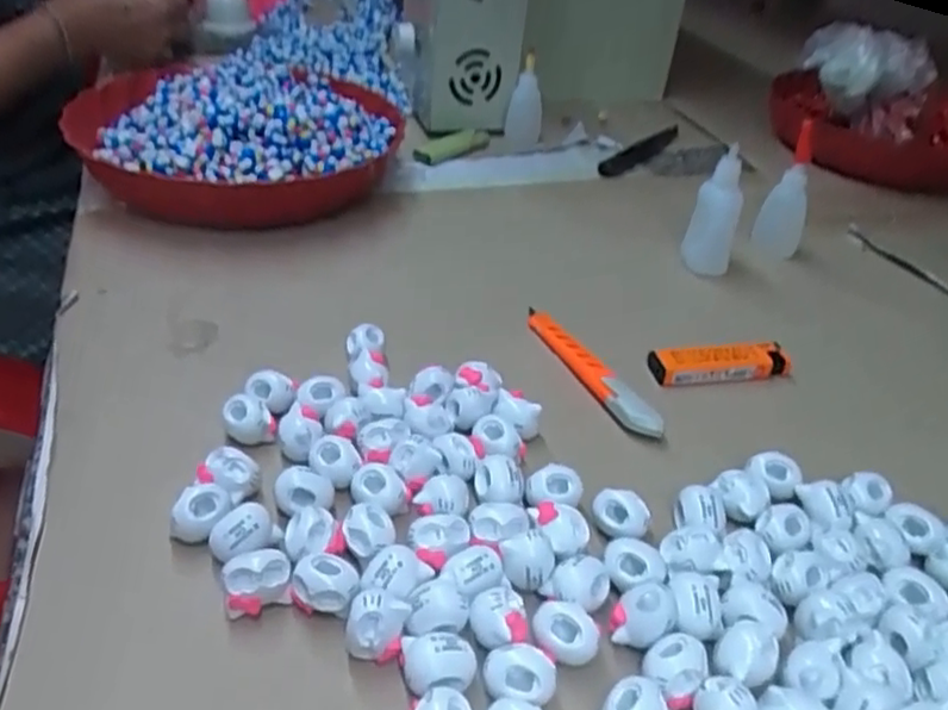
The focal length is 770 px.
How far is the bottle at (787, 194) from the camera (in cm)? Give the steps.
Edge pixels: (813, 120), (767, 257)
Real span ≈ 10.5 cm
Span in the image = √((813 - 767)² + (257 - 120)²) = 145 px
Depth = focal length · real span / span in the image = 770 · 10.5 / 145 = 55.8 cm
